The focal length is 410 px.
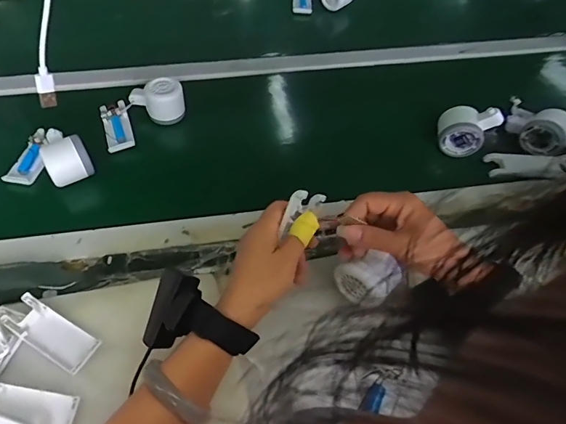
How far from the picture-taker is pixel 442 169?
2.200 ft

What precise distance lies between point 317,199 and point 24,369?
1.109ft

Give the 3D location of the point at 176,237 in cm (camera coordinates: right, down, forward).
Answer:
(-13.5, 3.2, 50.8)

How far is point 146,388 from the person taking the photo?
1.035 feet

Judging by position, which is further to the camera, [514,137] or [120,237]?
[514,137]

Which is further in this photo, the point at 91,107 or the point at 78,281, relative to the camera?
the point at 91,107

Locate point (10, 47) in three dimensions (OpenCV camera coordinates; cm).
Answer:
(-60.2, -36.4, 85.6)

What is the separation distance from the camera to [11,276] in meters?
0.447

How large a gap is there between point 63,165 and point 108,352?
0.845 ft

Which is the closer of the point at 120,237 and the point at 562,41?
the point at 120,237

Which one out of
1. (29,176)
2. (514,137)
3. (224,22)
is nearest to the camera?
(29,176)

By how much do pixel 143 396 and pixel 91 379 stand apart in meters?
0.106

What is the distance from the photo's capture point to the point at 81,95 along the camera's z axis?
0.647 m

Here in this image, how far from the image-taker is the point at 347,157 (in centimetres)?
79.7

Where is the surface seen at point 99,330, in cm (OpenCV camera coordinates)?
(-19.0, 12.3, 40.9)

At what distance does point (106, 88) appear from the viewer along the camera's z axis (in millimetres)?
664

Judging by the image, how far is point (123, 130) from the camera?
1.974 feet

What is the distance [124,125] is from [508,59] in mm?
799

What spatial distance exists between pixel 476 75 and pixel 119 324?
89.5cm

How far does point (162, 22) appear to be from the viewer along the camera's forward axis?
872 millimetres

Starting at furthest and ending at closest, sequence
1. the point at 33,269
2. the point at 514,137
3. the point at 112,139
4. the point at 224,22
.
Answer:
the point at 224,22 → the point at 514,137 → the point at 112,139 → the point at 33,269

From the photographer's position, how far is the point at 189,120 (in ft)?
2.139

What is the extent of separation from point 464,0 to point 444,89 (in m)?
0.515
